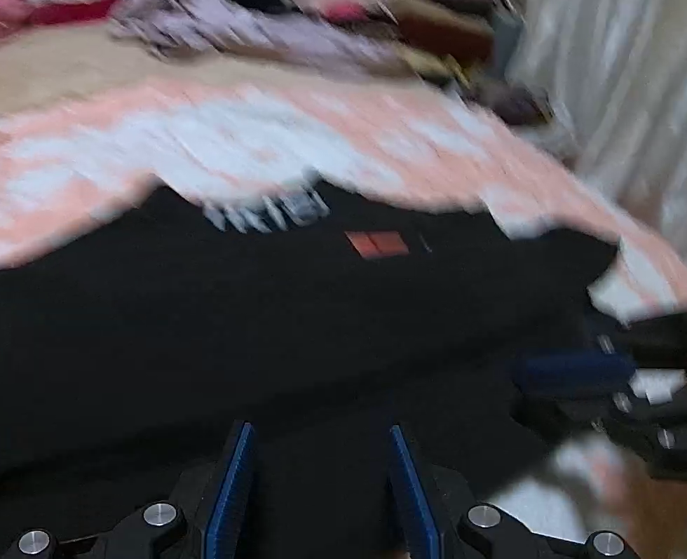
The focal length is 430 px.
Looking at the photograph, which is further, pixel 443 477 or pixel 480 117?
pixel 480 117

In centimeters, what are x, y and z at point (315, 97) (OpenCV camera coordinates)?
(-3.8, -27.0, 59.9)

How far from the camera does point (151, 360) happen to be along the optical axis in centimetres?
16.1

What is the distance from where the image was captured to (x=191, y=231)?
9.60 inches

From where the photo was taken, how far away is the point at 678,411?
0.123m

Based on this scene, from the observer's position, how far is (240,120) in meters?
0.448

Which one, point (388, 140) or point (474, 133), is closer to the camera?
point (388, 140)

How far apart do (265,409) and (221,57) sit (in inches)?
30.59

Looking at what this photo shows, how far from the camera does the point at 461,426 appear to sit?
18.7cm

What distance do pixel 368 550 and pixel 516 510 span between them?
79 millimetres

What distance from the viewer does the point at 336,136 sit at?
47.5 cm

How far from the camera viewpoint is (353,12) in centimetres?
144.0

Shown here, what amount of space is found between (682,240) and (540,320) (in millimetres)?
1586

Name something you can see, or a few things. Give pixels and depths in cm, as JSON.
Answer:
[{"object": "pink-and-white blanket", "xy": [256, 125], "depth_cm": 44.5}]

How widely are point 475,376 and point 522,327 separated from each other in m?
0.056

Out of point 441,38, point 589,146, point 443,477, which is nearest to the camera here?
point 443,477

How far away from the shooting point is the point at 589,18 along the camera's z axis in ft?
4.481

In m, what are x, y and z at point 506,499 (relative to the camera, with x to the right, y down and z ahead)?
(0.078, 0.100, 0.172)
